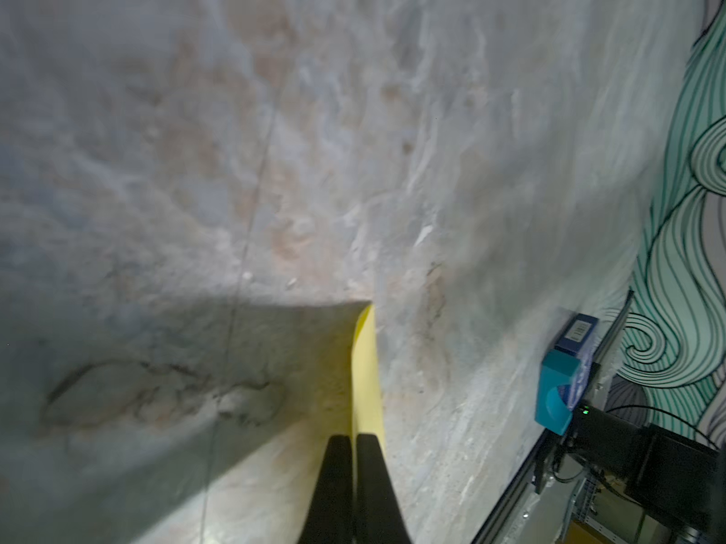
- the surface at <213, 449> or the surface at <134, 196> farther away: The surface at <213, 449>.
- closer to camera (the surface at <679, 515> vs the surface at <427, 135>): The surface at <427, 135>.
- the surface at <434, 122> camera depth: 117 millimetres.
